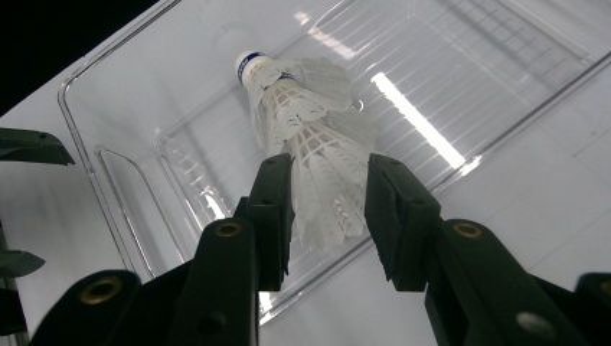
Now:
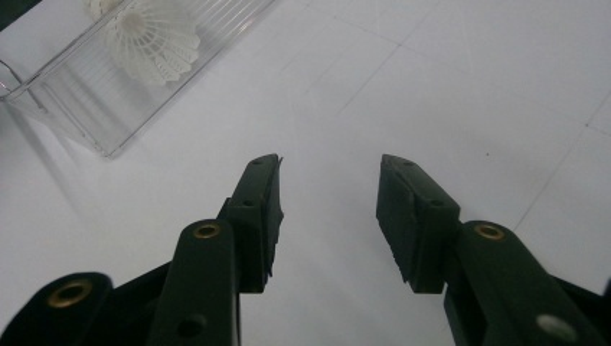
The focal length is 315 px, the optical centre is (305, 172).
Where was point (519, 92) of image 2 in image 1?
out of view
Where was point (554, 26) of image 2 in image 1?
out of view
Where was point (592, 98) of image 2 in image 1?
out of view
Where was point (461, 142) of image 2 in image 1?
out of view
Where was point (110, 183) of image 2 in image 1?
out of view
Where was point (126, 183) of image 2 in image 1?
out of view
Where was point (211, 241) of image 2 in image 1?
on the gripper
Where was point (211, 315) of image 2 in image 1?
on the gripper
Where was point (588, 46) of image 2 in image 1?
out of view
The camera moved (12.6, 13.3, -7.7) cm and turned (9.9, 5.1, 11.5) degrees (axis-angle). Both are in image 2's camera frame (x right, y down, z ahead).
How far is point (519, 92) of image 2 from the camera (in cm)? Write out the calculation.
Same point in image 1: out of view, so can't triangulate
Depth ≈ 18.7 cm
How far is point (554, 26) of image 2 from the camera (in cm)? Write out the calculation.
Same point in image 1: out of view, so can't triangulate
Depth ≈ 20.1 cm
